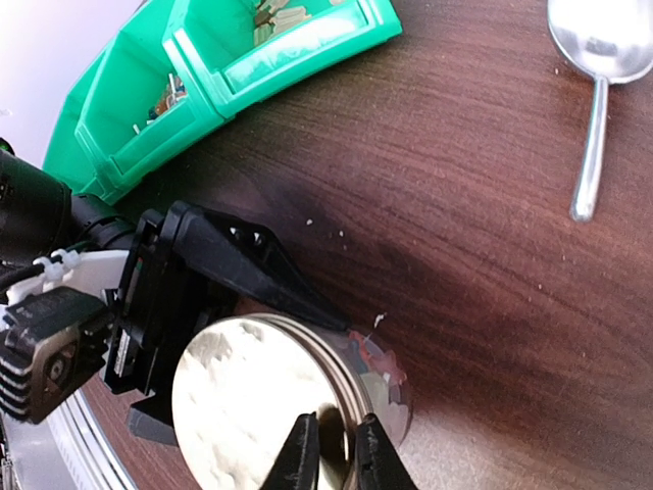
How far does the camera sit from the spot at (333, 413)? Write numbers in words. ninety millimetres
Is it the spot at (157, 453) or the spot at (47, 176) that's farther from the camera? the spot at (157, 453)
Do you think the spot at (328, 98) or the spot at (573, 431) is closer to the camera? the spot at (573, 431)
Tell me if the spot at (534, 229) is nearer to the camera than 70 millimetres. no
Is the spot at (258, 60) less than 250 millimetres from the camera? yes
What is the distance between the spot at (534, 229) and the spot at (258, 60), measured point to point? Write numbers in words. one hundred seventy millimetres
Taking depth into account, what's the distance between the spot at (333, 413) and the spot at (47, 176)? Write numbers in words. one hundred ninety-three millimetres
